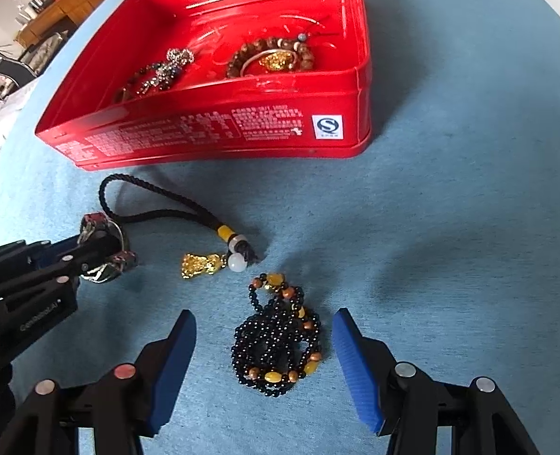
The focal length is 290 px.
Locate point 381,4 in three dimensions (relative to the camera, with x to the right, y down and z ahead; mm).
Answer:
(106, -227, 217)

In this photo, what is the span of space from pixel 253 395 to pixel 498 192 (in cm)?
18.3

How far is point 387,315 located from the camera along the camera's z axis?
0.436 feet

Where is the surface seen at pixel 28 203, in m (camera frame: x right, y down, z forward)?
(-0.282, -0.032, 0.234)

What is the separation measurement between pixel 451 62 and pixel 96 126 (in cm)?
26.8

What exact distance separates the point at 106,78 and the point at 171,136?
0.528ft

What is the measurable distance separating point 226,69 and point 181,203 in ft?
0.386

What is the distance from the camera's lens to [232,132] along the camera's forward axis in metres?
0.155

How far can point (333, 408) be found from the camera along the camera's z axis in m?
0.122

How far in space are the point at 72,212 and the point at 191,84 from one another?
0.153 meters

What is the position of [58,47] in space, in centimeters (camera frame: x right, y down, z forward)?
(-165.4, -142.0, 139.7)

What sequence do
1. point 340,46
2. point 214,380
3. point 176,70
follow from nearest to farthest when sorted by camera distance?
point 214,380, point 340,46, point 176,70

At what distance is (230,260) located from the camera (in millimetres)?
153

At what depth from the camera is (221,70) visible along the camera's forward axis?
220mm

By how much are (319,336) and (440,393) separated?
74 mm

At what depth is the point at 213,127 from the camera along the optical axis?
0.496 feet

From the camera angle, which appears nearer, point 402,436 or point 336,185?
point 402,436

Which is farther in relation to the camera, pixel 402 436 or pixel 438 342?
pixel 438 342

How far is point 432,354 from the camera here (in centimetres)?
12.1

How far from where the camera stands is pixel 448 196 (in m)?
0.145

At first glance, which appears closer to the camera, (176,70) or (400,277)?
(400,277)

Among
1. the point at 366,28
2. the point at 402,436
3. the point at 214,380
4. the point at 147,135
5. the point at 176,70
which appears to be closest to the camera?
the point at 402,436

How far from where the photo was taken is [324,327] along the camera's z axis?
0.450ft
